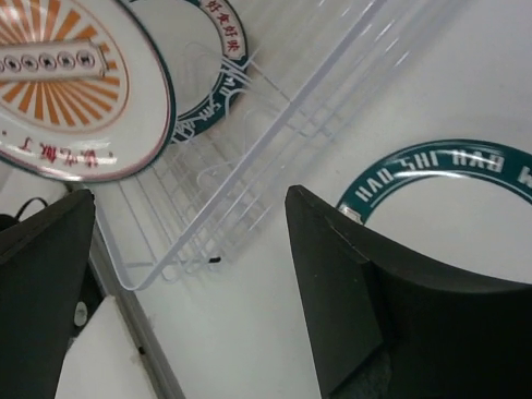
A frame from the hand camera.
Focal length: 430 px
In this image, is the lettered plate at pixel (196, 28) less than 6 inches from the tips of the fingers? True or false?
False

